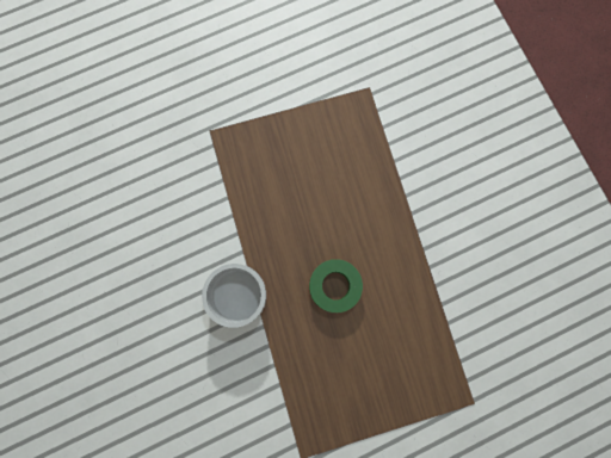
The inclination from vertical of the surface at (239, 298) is 90°.
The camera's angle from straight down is 9°.
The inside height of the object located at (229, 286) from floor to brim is 0.04 m.
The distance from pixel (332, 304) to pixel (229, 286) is 0.12 m.
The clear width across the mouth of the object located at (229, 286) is 0.06 m.
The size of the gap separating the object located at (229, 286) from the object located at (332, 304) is 0.05 m.
